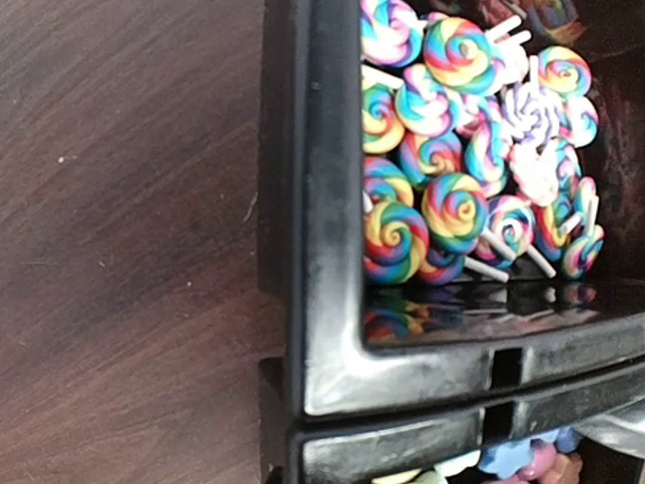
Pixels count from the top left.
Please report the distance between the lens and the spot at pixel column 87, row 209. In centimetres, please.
The depth is 18.8 centimetres.

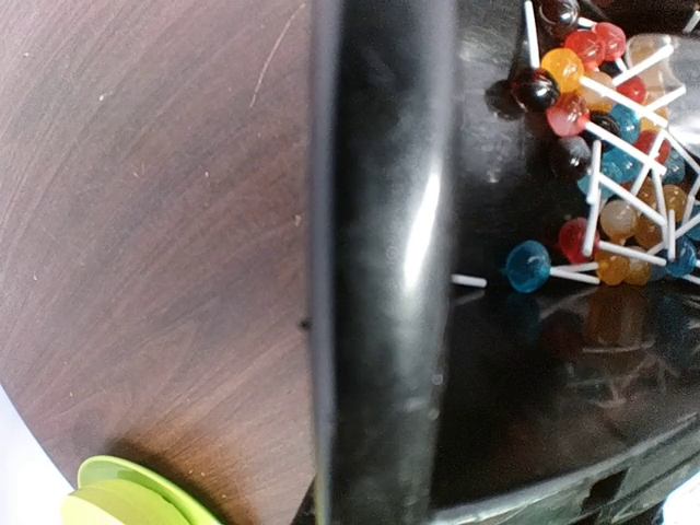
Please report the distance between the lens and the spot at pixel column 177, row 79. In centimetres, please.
The depth is 14.9 centimetres.

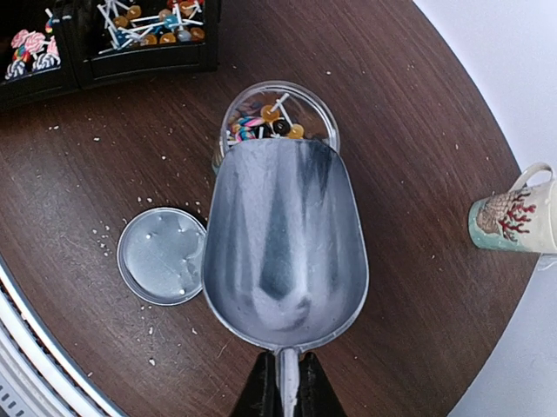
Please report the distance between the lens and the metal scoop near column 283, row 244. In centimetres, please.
The depth is 10.7 centimetres.

